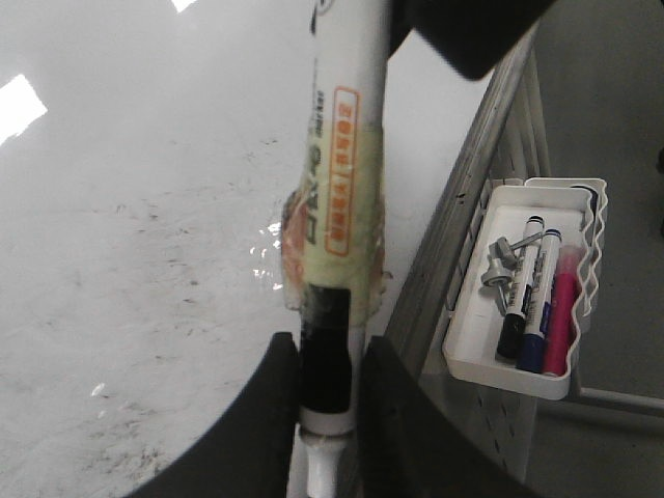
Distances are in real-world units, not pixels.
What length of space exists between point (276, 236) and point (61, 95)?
101mm

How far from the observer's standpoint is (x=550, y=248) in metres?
0.44

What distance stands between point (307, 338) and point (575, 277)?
1.197ft

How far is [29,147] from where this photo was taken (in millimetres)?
189

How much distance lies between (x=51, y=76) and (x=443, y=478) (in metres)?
0.21

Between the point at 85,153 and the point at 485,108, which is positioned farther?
the point at 485,108

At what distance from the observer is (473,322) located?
1.368ft

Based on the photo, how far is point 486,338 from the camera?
0.40 metres

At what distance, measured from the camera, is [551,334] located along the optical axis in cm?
37.6

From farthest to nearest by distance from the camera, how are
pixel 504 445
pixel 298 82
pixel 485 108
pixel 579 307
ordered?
pixel 504 445
pixel 579 307
pixel 485 108
pixel 298 82

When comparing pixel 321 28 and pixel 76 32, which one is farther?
pixel 76 32

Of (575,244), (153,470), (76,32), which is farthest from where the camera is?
(575,244)

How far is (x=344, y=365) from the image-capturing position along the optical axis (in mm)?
100

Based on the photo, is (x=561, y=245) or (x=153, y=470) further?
(x=561, y=245)

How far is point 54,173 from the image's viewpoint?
189mm

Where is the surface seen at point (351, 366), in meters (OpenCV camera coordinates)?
(0.004, 0.027, 0.101)

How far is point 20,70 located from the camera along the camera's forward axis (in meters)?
0.20

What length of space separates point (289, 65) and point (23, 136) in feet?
0.44

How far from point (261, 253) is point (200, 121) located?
0.222ft

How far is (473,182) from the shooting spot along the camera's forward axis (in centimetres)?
28.9

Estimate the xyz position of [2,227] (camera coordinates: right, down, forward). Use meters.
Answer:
(-0.110, 0.000, 0.172)

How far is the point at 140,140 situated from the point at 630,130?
1566 mm

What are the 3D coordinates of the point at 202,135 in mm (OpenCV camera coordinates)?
(-57, -41, 226)
